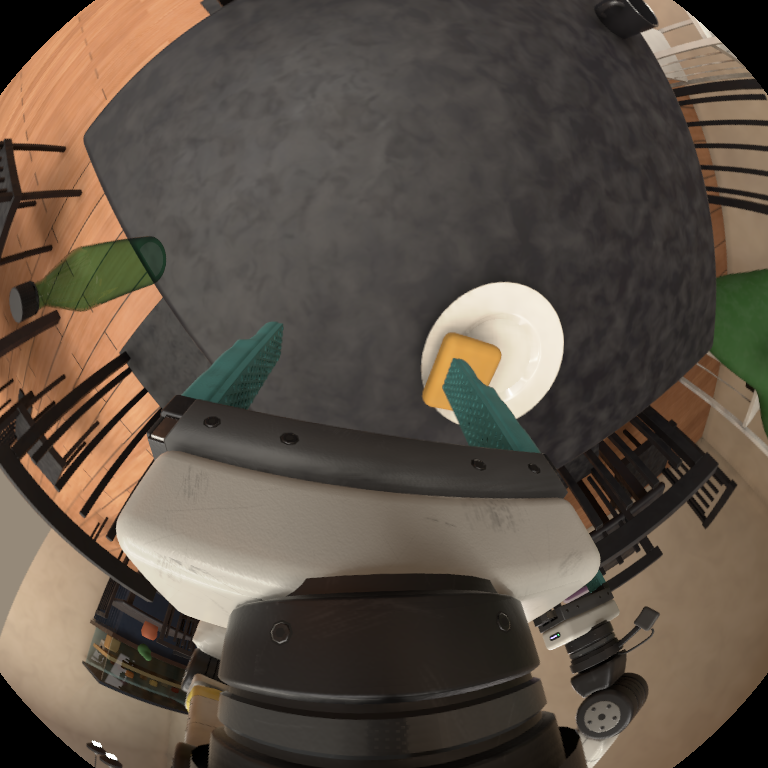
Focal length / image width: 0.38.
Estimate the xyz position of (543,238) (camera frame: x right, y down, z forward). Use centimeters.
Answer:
(21.1, -19.3, 31.0)

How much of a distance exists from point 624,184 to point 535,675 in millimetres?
3185

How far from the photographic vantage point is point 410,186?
0.911 ft

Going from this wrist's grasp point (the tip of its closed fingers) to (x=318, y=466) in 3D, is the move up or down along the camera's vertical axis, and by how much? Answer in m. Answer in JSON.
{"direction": "down", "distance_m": 0.036}

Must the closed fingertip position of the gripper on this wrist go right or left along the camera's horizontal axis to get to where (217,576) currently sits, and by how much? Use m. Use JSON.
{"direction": "left", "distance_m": 0.016}

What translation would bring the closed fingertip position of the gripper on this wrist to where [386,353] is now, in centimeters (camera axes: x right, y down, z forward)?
(1.4, -2.2, 19.1)

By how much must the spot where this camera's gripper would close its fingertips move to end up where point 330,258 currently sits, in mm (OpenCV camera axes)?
(-51, -129, 128)

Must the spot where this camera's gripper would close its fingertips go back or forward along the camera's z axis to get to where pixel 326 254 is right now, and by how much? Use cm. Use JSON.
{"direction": "forward", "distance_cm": 12.5}

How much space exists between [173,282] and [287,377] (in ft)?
0.698

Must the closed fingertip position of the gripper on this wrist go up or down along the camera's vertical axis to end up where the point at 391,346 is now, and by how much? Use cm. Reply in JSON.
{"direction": "up", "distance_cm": 3.1}

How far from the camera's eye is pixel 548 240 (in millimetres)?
311

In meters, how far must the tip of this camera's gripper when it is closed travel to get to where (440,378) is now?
0.178

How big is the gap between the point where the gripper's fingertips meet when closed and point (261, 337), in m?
0.069

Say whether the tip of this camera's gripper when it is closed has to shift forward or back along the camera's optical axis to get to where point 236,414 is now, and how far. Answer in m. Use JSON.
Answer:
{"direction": "back", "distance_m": 0.116}

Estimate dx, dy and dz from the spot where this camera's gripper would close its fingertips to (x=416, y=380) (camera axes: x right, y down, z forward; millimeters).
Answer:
(56, 13, 213)

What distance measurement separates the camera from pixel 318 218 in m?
0.289

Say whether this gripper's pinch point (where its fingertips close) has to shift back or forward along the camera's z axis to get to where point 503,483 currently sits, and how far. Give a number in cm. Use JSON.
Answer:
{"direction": "back", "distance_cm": 11.5}

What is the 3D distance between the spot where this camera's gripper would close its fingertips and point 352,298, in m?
0.178

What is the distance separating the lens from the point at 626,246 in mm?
310

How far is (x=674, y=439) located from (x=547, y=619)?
52.9 centimetres
